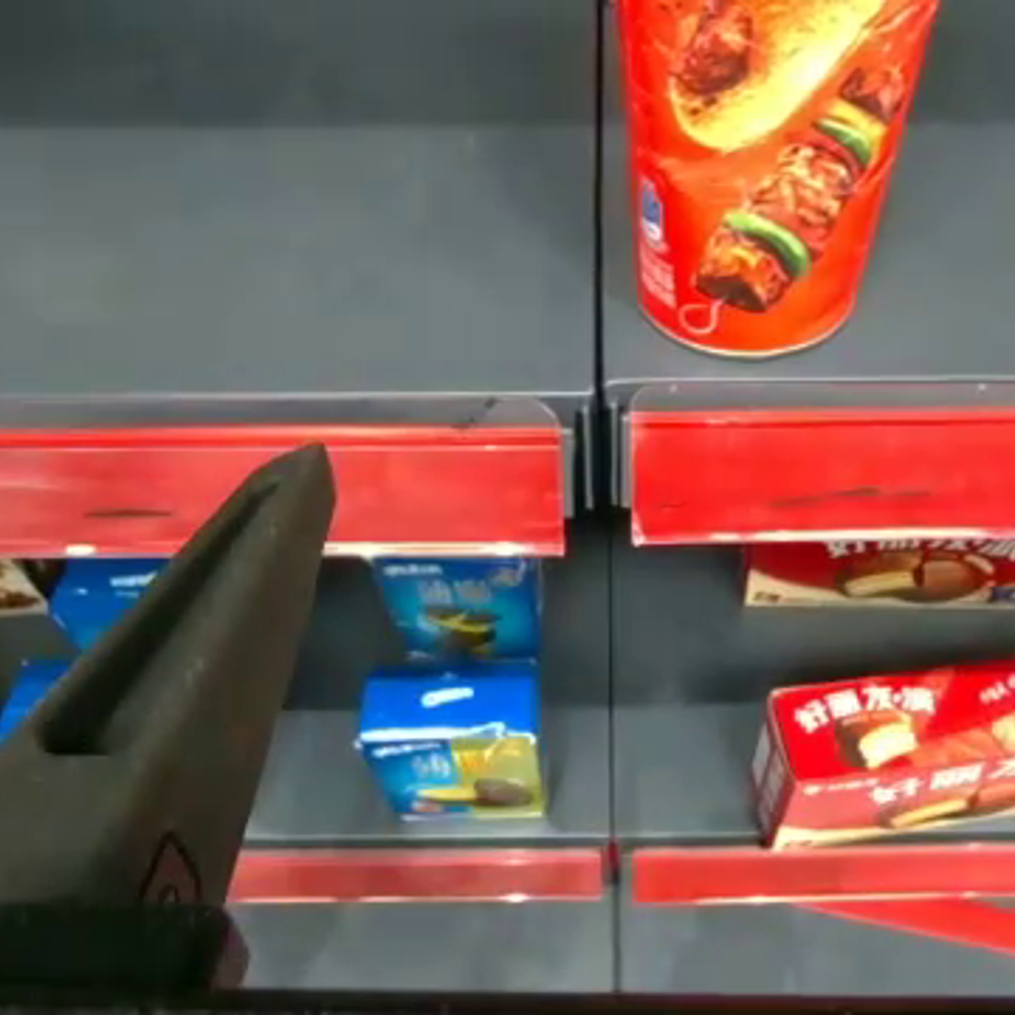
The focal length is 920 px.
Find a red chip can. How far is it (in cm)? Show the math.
Location: (759, 156)
Endpoints: (630, 179), (889, 179)
Span in pixels = 889 − 630 = 259 px
Actual span ≈ 6.6 cm
Distance from the camera = focal length × actual span ÷ span in pixels = 920 × 6.6 ÷ 259 = 23.4 cm
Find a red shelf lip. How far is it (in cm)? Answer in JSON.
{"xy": [943, 472], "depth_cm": 25.6}
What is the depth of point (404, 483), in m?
0.26
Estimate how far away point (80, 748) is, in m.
0.08
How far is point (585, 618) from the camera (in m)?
0.65
